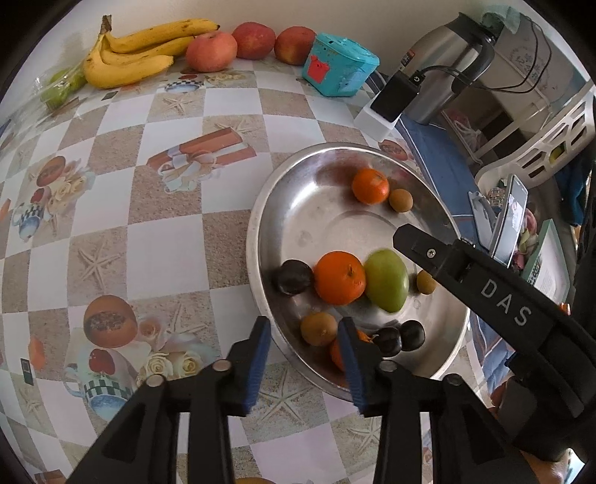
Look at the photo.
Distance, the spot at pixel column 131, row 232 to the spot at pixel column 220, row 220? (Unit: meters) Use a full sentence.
The segment joining the spot at pixel column 131, row 232 and the spot at pixel column 220, row 220 has a length of 0.077 meters.
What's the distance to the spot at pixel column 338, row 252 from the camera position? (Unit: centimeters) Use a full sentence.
The z-distance from the camera to the spot at pixel column 338, row 252 is 16.9 centimeters.
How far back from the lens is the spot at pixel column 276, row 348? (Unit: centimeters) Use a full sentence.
The spot at pixel column 276, row 348 has a depth from the camera of 16.0 centimeters.
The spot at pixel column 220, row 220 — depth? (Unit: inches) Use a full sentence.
From the viewpoint of this photo, the spot at pixel column 220, row 220 is 6.8 inches away.
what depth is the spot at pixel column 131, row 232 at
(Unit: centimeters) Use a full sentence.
From where the picture was taken, the spot at pixel column 131, row 232 is about 14.5 centimeters away.
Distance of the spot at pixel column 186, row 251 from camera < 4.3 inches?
Nope.
